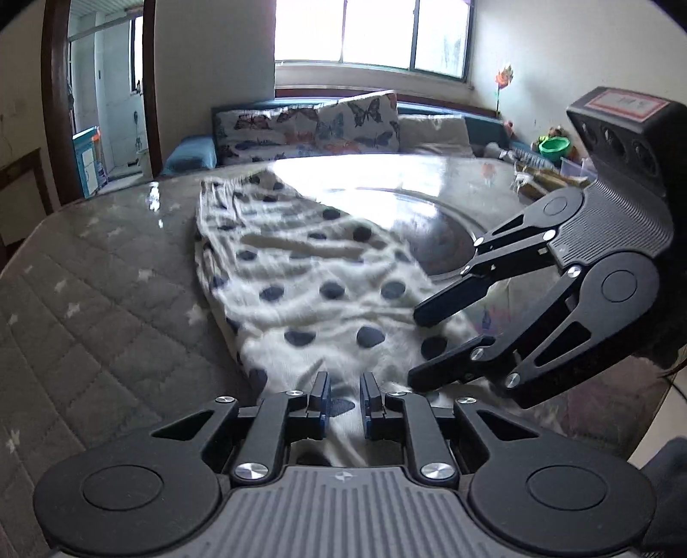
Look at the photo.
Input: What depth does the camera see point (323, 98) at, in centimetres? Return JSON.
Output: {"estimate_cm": 190}
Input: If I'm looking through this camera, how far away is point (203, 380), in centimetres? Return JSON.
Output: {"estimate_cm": 20}
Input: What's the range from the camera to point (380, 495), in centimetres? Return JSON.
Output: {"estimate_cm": 5}
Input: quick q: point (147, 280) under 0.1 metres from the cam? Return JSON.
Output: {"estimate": false}
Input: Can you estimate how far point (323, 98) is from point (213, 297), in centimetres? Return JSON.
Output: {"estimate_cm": 219}
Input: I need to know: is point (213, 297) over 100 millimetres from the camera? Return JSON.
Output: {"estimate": true}
